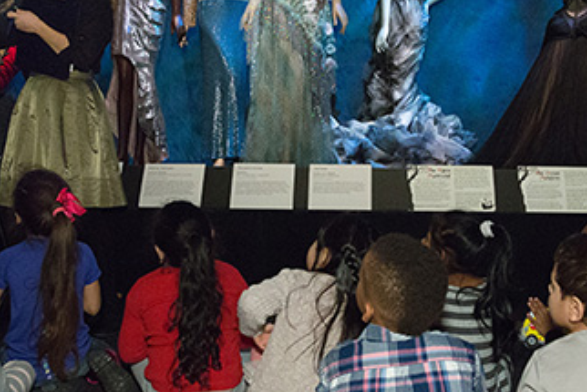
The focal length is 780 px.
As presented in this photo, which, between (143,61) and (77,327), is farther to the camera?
(143,61)

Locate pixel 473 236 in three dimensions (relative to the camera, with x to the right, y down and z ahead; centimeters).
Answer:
(58, 13, 249)

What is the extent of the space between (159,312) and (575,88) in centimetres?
297

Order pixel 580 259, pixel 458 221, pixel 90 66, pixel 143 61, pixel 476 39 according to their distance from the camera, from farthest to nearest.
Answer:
1. pixel 476 39
2. pixel 143 61
3. pixel 90 66
4. pixel 458 221
5. pixel 580 259

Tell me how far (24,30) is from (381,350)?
2372 millimetres

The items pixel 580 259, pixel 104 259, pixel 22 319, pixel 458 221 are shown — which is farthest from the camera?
pixel 104 259

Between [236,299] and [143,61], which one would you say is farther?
[143,61]

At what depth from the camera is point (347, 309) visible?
241 cm

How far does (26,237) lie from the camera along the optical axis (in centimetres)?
302

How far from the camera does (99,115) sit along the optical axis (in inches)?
144

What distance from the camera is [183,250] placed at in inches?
108

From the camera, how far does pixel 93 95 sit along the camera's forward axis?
365 cm

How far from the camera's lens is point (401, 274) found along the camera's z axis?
1.79 m

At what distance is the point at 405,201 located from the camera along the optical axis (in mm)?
4080

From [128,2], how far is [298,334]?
11.4ft

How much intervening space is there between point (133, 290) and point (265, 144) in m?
2.01

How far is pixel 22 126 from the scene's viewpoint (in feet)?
11.7

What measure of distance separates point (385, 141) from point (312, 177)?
1.65 metres

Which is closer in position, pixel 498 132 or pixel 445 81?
pixel 498 132

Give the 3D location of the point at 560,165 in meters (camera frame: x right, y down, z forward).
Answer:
(1.56, -0.18, 4.46)

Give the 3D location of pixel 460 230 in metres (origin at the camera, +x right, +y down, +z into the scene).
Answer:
(0.54, 0.11, 2.48)

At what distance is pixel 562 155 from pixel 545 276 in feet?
2.79

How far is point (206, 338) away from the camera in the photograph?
2.74 metres
